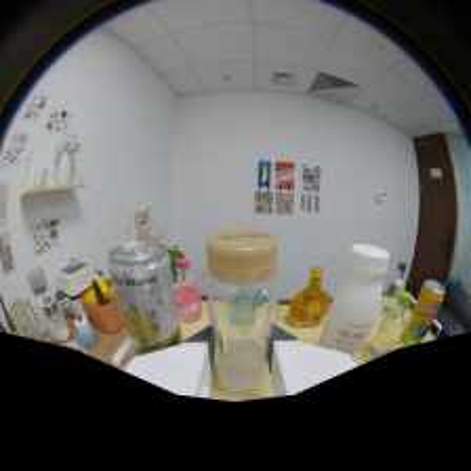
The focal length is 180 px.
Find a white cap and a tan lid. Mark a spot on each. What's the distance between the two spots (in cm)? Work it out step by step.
White cap: at (371, 261), depth: about 11.2 cm
Tan lid: at (238, 255), depth: about 7.5 cm
Difference in the image plane: about 10.3 cm
Depth difference = 11.2 - 7.5 = 3.7 cm
Straight-line distance = sqrt(difference in the image plane^2 + depth difference^2) = sqrt(10.3^2 + 3.7^2) = 10.9 cm
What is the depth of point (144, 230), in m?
1.269
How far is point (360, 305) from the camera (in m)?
0.117
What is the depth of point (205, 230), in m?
2.017
